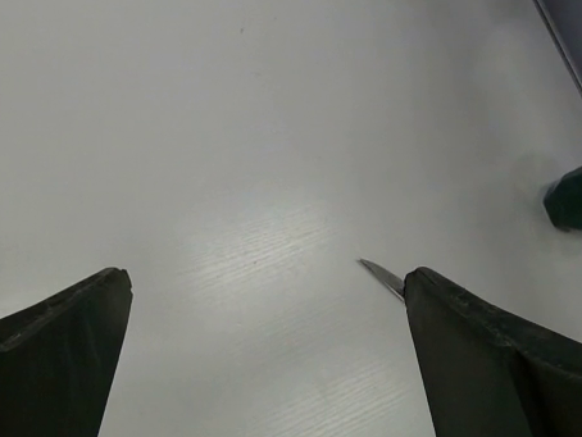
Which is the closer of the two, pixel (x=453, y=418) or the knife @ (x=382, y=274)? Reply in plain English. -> Pixel (x=453, y=418) is closer.
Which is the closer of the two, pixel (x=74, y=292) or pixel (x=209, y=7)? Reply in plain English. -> Pixel (x=74, y=292) is closer.
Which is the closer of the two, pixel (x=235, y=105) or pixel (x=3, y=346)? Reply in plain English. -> Pixel (x=3, y=346) is closer.
